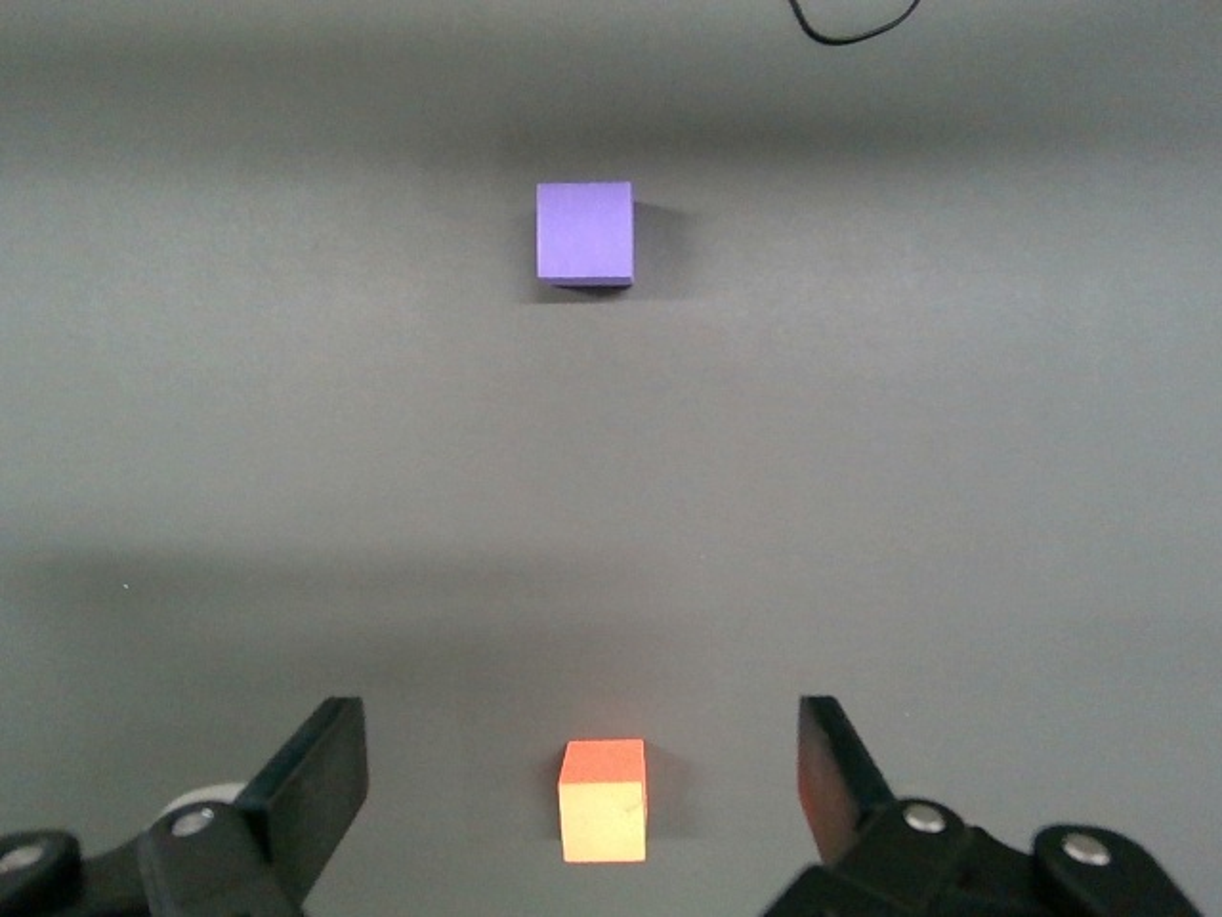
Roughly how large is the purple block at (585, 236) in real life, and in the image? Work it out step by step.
Real size ≈ 6.3 cm
Opposite edges: (585, 184), (585, 285)
Apparent size = 285 − 184 = 101 px
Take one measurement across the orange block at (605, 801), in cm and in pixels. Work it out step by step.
Real size ≈ 6.3 cm
Opposite edges: (560, 801), (646, 801)
Apparent size = 646 − 560 = 86 px
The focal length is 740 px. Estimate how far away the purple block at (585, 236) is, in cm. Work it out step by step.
Depth = focal length × real size / apparent size = 740 × 6.3 / 101 = 46.2 cm
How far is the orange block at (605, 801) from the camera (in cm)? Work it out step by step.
Depth = focal length × real size / apparent size = 740 × 6.3 / 86 = 54.2 cm
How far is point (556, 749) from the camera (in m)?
0.588
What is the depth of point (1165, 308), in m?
0.515
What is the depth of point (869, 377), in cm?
53.4
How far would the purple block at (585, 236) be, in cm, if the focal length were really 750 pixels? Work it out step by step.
Depth = focal length × real size / apparent size = 750 × 6.3 / 101 = 46.8 cm
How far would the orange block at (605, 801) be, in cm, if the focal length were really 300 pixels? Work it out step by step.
Depth = focal length × real size / apparent size = 300 × 6.3 / 86 = 22.0 cm
